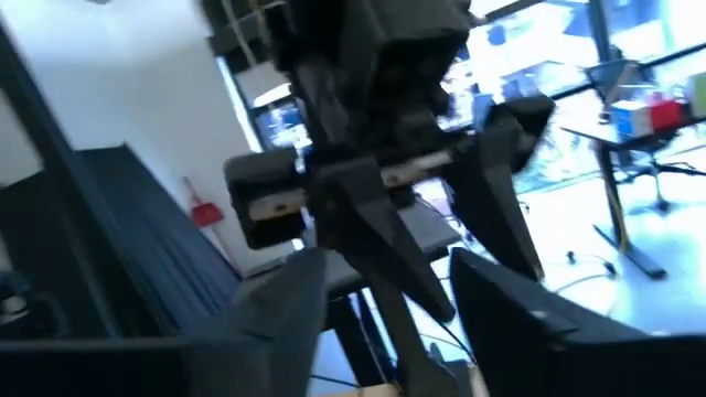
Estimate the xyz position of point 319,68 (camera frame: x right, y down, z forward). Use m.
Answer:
(-0.026, -0.083, 0.228)

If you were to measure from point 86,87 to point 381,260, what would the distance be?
3536mm

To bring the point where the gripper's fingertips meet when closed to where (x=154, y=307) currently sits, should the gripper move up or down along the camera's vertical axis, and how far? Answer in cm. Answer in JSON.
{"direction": "down", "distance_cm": 14.5}

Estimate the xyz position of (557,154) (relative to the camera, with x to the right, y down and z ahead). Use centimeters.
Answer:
(181.2, -39.8, 324.6)

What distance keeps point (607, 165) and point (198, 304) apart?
2.99m

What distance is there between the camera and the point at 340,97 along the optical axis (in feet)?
0.66

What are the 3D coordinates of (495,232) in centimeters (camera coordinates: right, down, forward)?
(6.6, 1.6, 17.3)

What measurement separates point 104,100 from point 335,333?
3058 mm

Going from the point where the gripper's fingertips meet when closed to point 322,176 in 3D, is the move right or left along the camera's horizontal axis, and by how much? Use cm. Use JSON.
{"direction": "left", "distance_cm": 2.7}

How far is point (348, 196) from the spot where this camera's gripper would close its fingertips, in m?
0.06

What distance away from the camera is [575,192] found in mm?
3244

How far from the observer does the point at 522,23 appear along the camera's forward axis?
116.62 inches

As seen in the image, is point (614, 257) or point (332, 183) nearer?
point (332, 183)

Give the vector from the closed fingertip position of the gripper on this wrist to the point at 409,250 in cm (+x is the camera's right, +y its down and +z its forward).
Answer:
(1.0, 0.3, 4.0)

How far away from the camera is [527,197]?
3437mm

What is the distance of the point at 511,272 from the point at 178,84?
3.84 m

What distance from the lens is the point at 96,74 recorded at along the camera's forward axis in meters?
2.92

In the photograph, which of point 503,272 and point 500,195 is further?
point 500,195

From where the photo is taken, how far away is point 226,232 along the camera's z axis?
3576 millimetres

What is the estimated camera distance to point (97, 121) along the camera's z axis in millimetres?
2795

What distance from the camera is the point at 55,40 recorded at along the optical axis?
8.741ft

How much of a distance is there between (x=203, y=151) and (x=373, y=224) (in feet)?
12.10

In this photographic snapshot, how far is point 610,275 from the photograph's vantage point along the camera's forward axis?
2.09m

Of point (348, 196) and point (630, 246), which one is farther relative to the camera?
point (630, 246)

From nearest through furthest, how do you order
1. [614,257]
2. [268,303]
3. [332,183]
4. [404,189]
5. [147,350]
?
[147,350]
[268,303]
[332,183]
[404,189]
[614,257]

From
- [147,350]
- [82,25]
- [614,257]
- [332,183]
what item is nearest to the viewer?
[147,350]

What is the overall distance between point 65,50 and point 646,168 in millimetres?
4669
